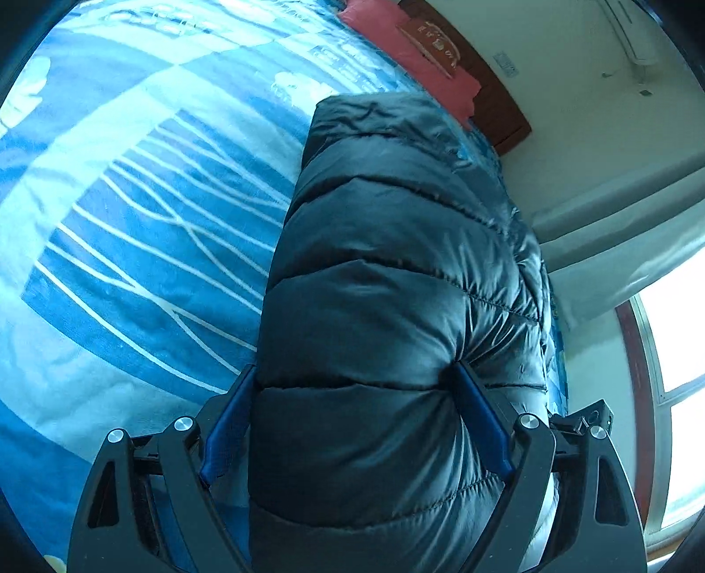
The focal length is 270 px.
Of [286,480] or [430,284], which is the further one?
[430,284]

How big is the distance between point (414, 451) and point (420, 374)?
2.9 cm

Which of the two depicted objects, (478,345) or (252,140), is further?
(252,140)

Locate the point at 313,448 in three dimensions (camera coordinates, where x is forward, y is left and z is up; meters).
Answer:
(0.076, 0.014, -0.050)

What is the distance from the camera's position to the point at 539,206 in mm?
1033

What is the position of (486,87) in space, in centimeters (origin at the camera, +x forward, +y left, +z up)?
(108.9, -75.7, 121.4)

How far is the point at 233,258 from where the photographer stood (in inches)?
4.60

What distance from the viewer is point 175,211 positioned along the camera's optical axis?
0.329 feet

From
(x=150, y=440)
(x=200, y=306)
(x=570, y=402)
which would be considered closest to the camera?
(x=150, y=440)

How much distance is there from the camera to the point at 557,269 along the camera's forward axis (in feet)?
2.494

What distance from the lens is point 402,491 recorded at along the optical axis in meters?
0.073

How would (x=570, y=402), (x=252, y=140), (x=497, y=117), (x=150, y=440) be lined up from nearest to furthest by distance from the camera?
(x=150, y=440) → (x=252, y=140) → (x=570, y=402) → (x=497, y=117)

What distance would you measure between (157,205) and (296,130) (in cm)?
13.2

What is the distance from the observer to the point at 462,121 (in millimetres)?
1003

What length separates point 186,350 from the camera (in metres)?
0.090

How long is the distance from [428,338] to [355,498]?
6.3 cm

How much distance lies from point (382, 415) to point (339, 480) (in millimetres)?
26

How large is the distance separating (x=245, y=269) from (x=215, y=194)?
0.045 metres

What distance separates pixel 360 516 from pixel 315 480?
1.9cm

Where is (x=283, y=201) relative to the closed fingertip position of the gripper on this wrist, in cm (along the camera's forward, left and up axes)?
(1.9, 4.3, 9.0)

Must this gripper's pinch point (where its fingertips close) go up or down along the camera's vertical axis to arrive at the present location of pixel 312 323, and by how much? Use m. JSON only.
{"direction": "up", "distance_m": 0.025}

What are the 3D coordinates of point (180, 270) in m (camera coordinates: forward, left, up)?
(0.097, 0.075, 0.010)

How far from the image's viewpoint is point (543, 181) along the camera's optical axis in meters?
1.060

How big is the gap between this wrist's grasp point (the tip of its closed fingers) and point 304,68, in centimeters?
34.4

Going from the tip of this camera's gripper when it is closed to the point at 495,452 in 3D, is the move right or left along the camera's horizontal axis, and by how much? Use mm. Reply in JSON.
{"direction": "right", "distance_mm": 44}

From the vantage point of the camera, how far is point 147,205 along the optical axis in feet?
0.294
